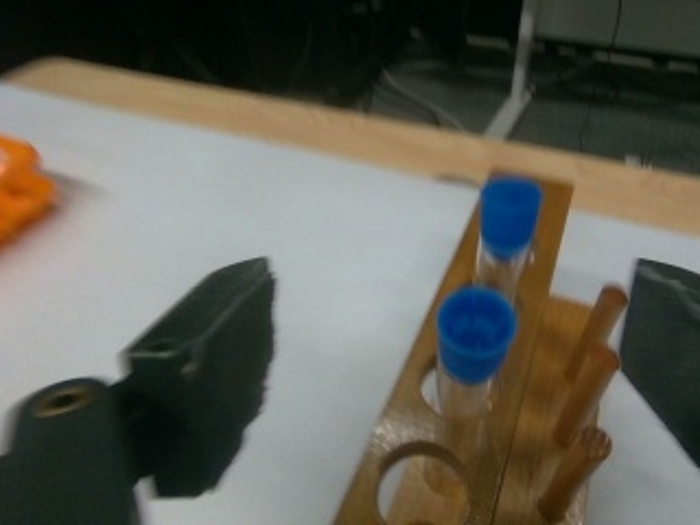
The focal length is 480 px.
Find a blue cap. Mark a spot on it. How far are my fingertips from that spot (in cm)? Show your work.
Where the fingertips would meet: pixel (436, 289), depth ≈ 11.2 cm
Blue cap: pixel (475, 320), depth ≈ 10.0 cm
Forward = object depth - fingertip depth = 10.0 - 11.2 = -1.2 cm
Right of the fingertips ≈ 0.7 cm
Down from the fingertips ≈ 0.6 cm
Distance = √(forward² + right² + down²) = √((-1.2)² + 0.7² + 0.6²) = 1.5 cm
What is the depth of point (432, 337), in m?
0.14
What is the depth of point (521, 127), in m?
1.57
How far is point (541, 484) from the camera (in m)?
0.18
